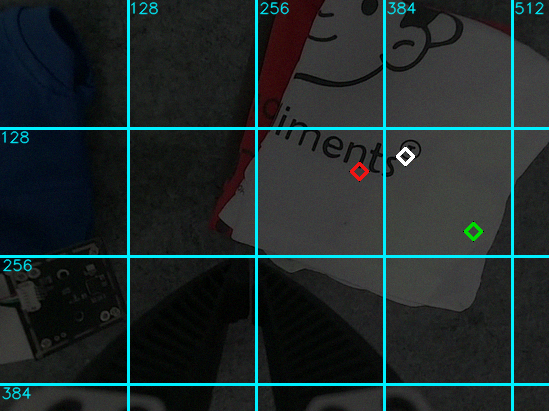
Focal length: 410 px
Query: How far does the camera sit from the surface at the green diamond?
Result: 23.1 centimeters.
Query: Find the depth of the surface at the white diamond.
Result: 23.5 centimeters.
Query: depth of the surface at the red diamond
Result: 23.5 centimeters.
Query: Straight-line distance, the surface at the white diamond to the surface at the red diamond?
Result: 2.8 centimeters.
